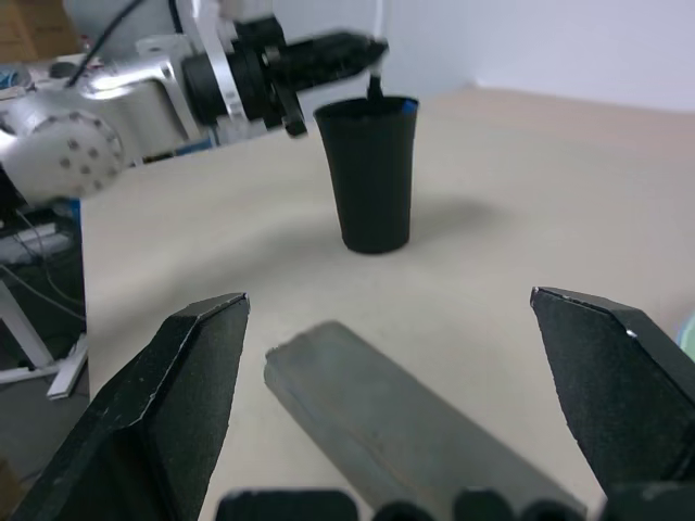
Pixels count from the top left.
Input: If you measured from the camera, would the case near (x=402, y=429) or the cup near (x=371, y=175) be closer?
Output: The case.
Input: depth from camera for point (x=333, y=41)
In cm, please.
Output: 26.9cm.
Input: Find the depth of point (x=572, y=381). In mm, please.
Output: 85mm.
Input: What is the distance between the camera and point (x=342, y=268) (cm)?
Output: 33.5cm.
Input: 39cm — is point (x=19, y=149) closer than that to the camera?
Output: Yes.
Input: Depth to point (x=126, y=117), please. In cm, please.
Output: 26.1cm.
